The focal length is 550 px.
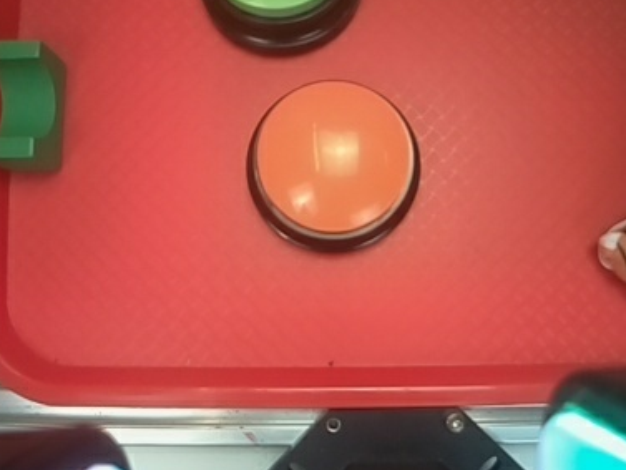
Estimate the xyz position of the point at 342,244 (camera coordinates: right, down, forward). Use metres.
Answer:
(0.014, 0.005, 0.266)

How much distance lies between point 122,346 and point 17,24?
18.7cm

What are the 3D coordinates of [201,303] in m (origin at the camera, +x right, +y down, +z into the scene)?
(-0.058, 0.035, 0.285)

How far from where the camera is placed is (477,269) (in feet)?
0.916

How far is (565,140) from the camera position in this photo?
284 mm

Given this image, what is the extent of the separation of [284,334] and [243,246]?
5.0 centimetres

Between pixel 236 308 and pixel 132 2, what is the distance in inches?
6.93

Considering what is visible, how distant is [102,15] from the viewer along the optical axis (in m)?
0.304

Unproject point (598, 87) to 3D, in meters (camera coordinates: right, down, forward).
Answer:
(0.154, -0.081, 0.287)

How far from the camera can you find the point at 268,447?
0.909 ft

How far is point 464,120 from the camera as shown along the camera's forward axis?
0.946ft

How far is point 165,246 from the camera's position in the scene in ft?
0.949

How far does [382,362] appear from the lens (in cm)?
27.7

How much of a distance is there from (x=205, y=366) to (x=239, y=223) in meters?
0.076

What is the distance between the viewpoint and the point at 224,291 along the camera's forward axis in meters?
0.285

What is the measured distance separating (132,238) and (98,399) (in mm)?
83

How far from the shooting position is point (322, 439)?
25.8cm

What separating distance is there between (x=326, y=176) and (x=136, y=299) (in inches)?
4.70
